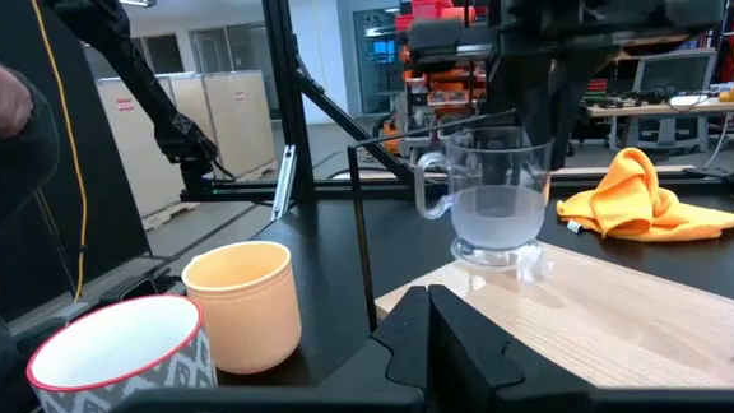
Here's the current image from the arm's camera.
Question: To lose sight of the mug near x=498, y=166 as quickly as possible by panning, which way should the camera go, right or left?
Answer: Left

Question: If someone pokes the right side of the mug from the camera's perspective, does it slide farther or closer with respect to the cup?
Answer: Closer

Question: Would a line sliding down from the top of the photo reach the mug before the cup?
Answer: Yes

